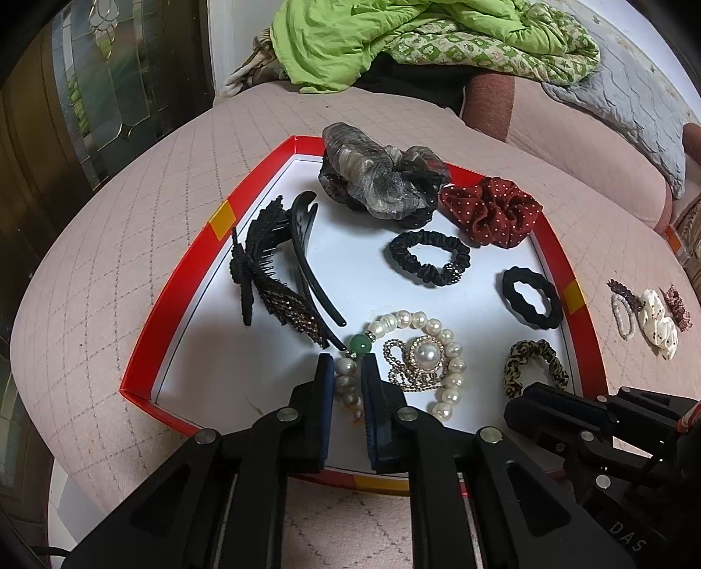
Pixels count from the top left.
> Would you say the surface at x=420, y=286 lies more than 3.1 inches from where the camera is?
yes
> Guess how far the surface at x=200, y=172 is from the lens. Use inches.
The camera is 9.9 inches from the surface at x=200, y=172.
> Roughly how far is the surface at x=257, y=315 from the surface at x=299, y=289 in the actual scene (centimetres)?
My estimate is 2.9 centimetres.
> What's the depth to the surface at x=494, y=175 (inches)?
Roughly 12.2 inches.
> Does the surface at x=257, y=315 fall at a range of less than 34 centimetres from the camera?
yes
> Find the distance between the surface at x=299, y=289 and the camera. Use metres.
Close to 0.155 metres.
